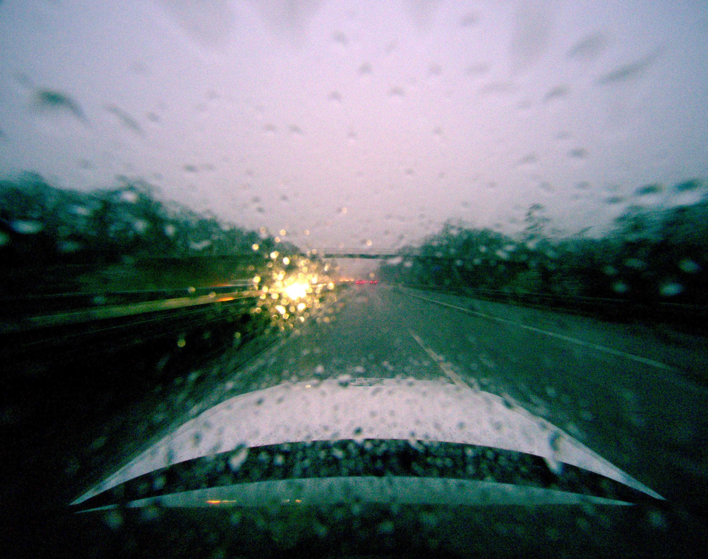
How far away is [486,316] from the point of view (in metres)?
11.1

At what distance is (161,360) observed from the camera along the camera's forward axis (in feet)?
15.1

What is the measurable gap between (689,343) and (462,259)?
38.3 m

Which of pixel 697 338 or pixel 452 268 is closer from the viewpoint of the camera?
pixel 697 338

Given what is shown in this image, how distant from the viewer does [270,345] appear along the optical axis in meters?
5.96

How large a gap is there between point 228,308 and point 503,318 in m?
9.62

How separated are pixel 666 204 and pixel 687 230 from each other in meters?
7.55

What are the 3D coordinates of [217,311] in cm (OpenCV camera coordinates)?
(-381, 88, 715)

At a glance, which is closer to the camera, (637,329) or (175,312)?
(175,312)

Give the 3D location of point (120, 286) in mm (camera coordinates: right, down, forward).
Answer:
(-29112, 1052, 32262)

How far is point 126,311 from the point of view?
4784 mm

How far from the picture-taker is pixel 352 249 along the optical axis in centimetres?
4246

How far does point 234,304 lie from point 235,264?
128ft

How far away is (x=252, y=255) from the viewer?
42834 mm

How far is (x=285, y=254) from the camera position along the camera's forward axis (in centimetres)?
4256

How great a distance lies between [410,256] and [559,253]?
66.0 ft

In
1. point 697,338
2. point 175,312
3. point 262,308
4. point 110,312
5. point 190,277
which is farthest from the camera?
point 190,277

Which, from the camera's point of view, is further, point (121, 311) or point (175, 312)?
point (175, 312)

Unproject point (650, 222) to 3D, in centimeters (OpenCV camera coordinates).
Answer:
(3552, -672, 3223)

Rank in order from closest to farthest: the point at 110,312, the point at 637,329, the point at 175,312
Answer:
the point at 110,312 → the point at 175,312 → the point at 637,329

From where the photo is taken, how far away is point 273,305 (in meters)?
12.7

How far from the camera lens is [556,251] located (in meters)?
36.2

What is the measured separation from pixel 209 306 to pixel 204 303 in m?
0.17
